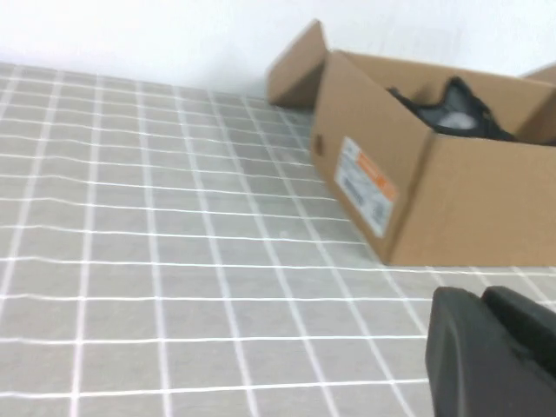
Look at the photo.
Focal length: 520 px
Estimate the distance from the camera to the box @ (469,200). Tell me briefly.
The camera is 42.6 cm from the box @ (469,200).
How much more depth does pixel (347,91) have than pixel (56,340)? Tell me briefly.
Something like 20.8 cm.
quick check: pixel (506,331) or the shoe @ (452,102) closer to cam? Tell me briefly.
Pixel (506,331).
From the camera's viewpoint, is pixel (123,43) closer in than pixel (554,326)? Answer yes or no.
no
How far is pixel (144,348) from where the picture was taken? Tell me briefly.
Pixel (144,348) sits about 31.6 cm away.
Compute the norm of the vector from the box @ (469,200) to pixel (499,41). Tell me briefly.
Around 47.4 cm, point to point.
